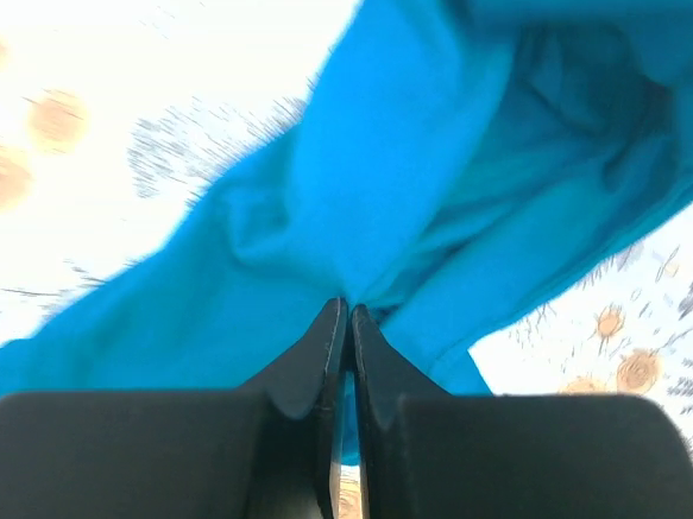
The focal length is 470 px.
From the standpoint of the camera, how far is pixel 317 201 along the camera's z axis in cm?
20.8

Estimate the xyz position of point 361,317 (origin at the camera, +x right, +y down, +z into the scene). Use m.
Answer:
(0.004, 0.016, 0.126)

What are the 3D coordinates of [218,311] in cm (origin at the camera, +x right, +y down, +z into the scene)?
(-5.9, 2.4, 21.6)

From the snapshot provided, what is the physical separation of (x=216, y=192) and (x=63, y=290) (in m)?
0.086

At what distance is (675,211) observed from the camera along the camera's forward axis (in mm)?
229

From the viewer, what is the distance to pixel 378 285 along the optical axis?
217mm

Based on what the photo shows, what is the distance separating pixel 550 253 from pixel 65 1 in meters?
0.250

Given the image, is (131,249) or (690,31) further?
(131,249)

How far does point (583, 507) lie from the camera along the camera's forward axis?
0.093 ft

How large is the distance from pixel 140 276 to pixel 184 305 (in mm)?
24

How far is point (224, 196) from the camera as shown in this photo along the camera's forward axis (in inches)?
8.33

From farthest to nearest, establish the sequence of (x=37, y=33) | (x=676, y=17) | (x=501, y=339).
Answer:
(x=501, y=339) → (x=37, y=33) → (x=676, y=17)

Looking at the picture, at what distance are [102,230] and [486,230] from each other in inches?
7.20

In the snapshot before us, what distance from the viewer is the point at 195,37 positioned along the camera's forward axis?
210mm

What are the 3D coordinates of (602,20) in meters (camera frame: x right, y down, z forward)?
(0.100, -0.094, 0.179)

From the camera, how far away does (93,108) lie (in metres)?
0.208

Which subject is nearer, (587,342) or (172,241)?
(172,241)

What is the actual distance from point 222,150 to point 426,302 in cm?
12.0

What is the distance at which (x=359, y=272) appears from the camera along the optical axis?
0.208 meters

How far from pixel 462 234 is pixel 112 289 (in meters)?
0.167

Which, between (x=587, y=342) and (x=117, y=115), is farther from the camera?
(x=587, y=342)

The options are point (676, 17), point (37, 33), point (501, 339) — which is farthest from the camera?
point (501, 339)

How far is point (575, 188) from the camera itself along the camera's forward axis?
23.1 cm
